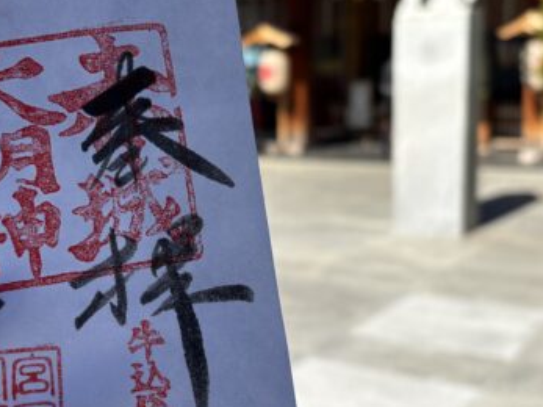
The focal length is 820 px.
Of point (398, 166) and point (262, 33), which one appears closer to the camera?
point (398, 166)

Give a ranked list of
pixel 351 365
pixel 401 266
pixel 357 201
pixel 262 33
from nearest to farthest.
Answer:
pixel 351 365 < pixel 401 266 < pixel 357 201 < pixel 262 33

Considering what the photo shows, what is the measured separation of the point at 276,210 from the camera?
8.89 meters

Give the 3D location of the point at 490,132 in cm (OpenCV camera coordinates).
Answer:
(340, -111, 1267)

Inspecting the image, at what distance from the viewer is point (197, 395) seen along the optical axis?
3.57 feet

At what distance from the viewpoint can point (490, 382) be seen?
3973 millimetres

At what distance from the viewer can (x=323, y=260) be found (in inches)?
258

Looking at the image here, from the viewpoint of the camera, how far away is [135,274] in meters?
1.09

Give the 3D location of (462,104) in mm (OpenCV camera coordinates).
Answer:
(1708, -890, 7295)

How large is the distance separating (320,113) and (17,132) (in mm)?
14277

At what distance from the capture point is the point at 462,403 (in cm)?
374

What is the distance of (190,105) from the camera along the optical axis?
1.12 meters

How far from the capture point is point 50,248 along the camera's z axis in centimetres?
108

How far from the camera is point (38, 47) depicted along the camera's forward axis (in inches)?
43.3

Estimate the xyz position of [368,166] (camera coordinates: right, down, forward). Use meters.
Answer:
(1.47, -0.56, 12.38)

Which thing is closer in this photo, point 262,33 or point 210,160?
point 210,160

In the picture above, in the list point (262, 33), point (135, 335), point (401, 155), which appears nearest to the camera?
point (135, 335)

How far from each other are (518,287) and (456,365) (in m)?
1.67

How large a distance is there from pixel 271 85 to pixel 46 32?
12.2 m

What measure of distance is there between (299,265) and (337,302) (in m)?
1.08

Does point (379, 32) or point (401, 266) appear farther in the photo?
point (379, 32)

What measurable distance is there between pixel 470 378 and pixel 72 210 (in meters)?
3.30

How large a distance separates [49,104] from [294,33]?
1240 cm
